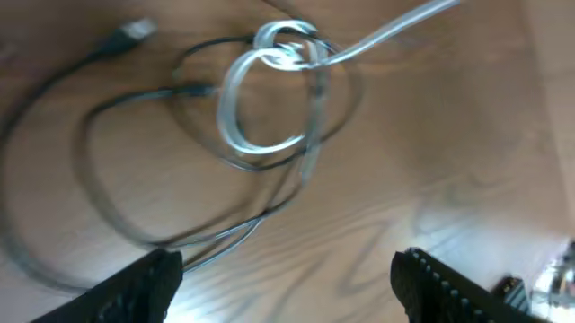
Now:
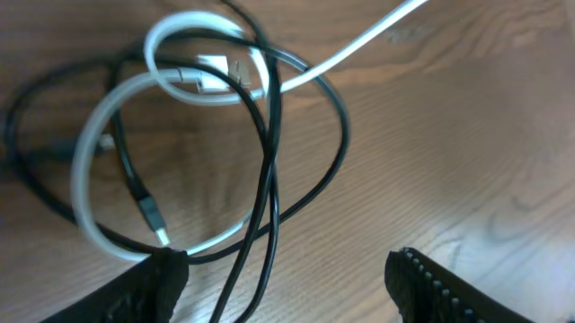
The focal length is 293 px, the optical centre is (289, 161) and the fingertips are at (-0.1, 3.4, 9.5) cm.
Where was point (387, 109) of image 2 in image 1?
[382, 94]
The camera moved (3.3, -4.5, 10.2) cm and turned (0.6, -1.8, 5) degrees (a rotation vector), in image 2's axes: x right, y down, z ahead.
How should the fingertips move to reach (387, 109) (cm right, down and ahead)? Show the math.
Same point in image 1: (382, 94)
Lens distortion: small
Without the rotation = (382, 94) rotated by (-0.6, 1.8, -5) degrees = (386, 88)
Disparity in y = 88 − 109 = -21 px
Pixels from centre = 88 − 161 = -73 px
Depth = (focal length × move down − pixels from centre × move ahead) ÷ disparity = (293 × (-4.5) − (-73) × 10.2) ÷ (-21) = (-1318.5 − (-744.6)) ÷ (-21) = -573.9 ÷ (-21) = 27.3 cm
Right of the camera = (x − centre x) × depth ÷ focal length = (387 − 289) × 27.3 ÷ 293 = 9.1 cm
Down from the camera = (y − centre y) × depth ÷ focal length = (109 − 161) × 27.3 ÷ 293 = -4.8 cm
Offset = (right, down, depth) − fingertips = (9.1, -4.8, 27.3) − (-0.1, 3.4, 9.5) = (9.2, -8.2, 17.8) cm
Would the fingertips close on that exact spot? no
